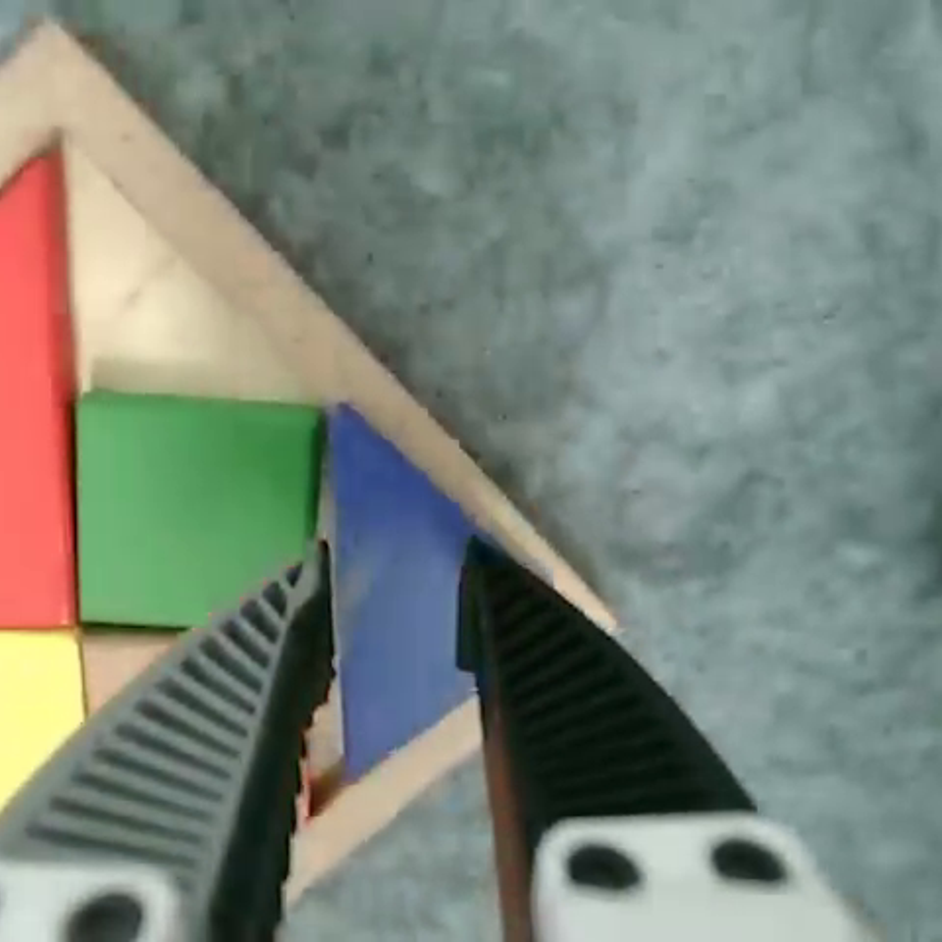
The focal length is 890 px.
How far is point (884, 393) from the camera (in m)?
0.14
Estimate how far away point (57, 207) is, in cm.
12.3
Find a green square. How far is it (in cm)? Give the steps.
Pixel: (199, 489)
Endpoints: (77, 506), (314, 520)
Apparent span = sqrt((314 - 77)^2 + (520 - 506)^2) = 237 px
Real span: about 3.5 cm
Distance from the camera = focal length * real span / apparent span = 890 * 3.5 / 237 = 13.1 cm
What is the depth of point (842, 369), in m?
0.14
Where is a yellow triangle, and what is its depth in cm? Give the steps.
Pixel: (156, 332)
Endpoints: (79, 382), (191, 267)
Apparent span = sqrt((191 - 79)^2 + (382 - 267)^2) = 161 px
Real span: about 2.5 cm
Distance from the camera = focal length * real span / apparent span = 890 * 2.5 / 161 = 13.8 cm
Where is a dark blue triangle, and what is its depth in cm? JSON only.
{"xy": [399, 534], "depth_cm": 13.8}
